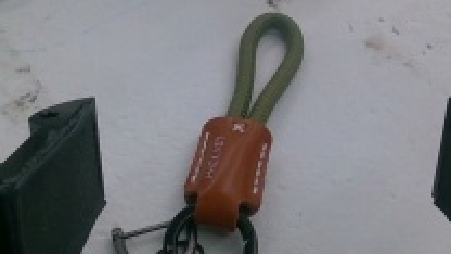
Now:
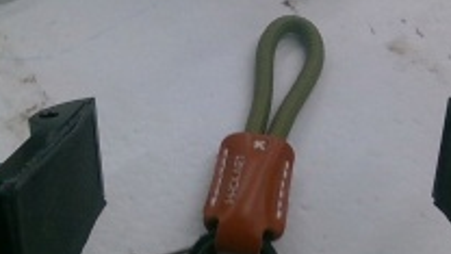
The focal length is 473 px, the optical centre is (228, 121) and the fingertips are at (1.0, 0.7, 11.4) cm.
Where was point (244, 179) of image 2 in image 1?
[223, 158]
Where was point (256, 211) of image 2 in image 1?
[234, 187]
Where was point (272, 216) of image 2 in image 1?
[248, 191]
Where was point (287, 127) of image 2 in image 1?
[266, 113]
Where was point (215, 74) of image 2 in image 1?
[200, 66]
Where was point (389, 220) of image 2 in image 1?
[361, 199]
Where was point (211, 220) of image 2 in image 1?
[191, 194]
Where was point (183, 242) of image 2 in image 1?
[165, 216]
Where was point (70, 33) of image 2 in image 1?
[64, 28]
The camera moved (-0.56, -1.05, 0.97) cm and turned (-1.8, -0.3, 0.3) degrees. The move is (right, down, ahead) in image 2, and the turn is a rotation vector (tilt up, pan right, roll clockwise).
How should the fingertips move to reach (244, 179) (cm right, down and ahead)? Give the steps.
Match in image 1: (223, 158)
Lens distortion: small
Without the rotation = (223, 158) rotated by (1.8, 0.3, -0.3) degrees = (226, 143)
Parallax in y = 143 - 179 = -36 px
Pixels from centre = 143 - 121 = 22 px
Depth = (focal length * move down - pixels from centre * move ahead) / parallax = (473 * (-1.05) - 22 * 0.97) / (-36) = (-496.65 - 21.34) / (-36) = -517.99 / (-36) = 14.4 cm
Right of the camera = (x - centre x) * depth / focal length = (244 - 228) * 14.4 / 473 = 0.5 cm
Down from the camera = (y - centre y) * depth / focal length = (179 - 121) * 14.4 / 473 = 1.8 cm
From the fingertips = (right, down, depth) - fingertips = (0.5, 1.8, 14.4) - (1.0, 0.7, 11.4) = (-0.5, 1.1, 3.0) cm
Between the fingers? no
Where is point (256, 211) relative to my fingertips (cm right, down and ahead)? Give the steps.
Match in image 1: (234, 187)
Lens distortion: small
Without the rotation = (234, 187) rotated by (1.8, 0.3, -0.3) degrees = (237, 172)
Parallax in y = 172 - 211 = -39 px
Pixels from centre = 172 - 121 = 51 px
Depth = (focal length * move down - pixels from centre * move ahead) / parallax = (473 * (-1.05) - 51 * 0.97) / (-39) = (-496.65 - 49.47) / (-39) = -546.12 / (-39) = 14.0 cm
Right of the camera = (x - centre x) * depth / focal length = (256 - 228) * 14.0 / 473 = 0.8 cm
Down from the camera = (y - centre y) * depth / focal length = (211 - 121) * 14.0 / 473 = 2.7 cm
From the fingertips = (right, down, depth) - fingertips = (0.8, 2.7, 14.0) - (1.0, 0.7, 11.4) = (-0.2, 2.0, 2.6) cm
Between the fingers? no
